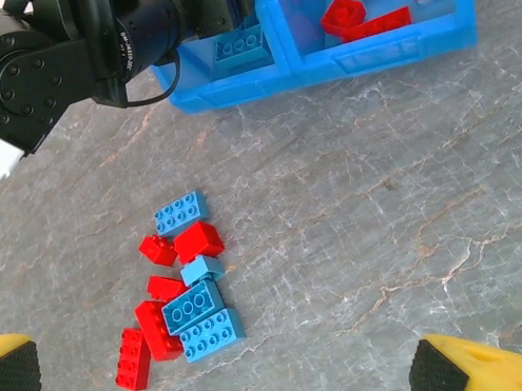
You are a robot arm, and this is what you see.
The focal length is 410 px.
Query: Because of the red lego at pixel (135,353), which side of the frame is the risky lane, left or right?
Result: left
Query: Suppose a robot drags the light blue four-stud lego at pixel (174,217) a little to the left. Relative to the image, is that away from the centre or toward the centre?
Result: away from the centre
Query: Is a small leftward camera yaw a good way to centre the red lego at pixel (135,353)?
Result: yes
